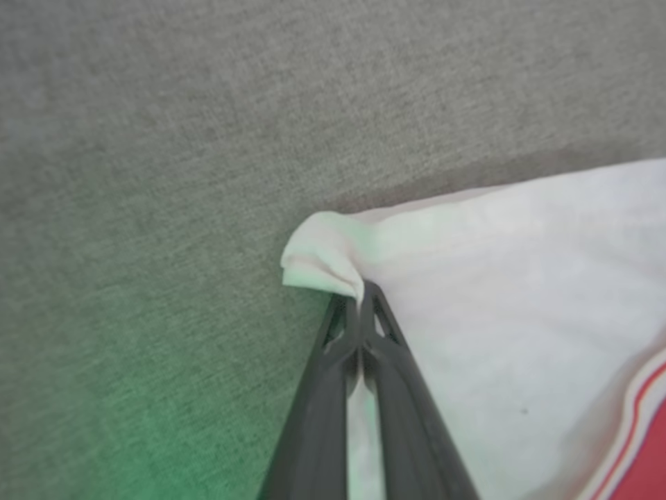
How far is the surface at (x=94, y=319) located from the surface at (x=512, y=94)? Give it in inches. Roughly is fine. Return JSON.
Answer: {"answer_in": 6}
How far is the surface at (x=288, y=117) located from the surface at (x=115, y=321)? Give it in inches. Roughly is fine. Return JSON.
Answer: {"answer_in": 3}
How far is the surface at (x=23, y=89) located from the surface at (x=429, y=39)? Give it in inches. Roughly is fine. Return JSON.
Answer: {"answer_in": 5}
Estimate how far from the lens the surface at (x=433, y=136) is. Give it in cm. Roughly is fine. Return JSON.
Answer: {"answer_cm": 12}
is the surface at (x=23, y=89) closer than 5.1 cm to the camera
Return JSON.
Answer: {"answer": false}
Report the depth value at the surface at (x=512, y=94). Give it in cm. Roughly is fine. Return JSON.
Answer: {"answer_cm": 12}
